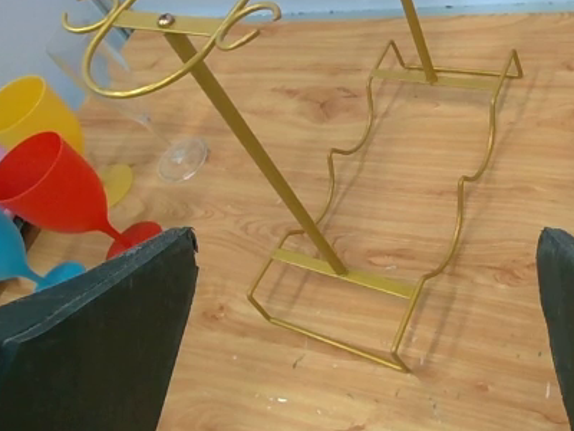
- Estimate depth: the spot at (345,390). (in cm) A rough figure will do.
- about 54 centimetres
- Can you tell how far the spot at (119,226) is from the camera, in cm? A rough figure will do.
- about 78 centimetres
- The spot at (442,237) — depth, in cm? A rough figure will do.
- about 57 centimetres
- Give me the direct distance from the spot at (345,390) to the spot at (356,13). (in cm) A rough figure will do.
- about 51 centimetres
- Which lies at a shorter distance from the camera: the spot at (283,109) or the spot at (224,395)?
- the spot at (224,395)
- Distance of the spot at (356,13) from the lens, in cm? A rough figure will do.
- about 82 centimetres
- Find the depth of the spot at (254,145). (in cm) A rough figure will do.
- about 41 centimetres
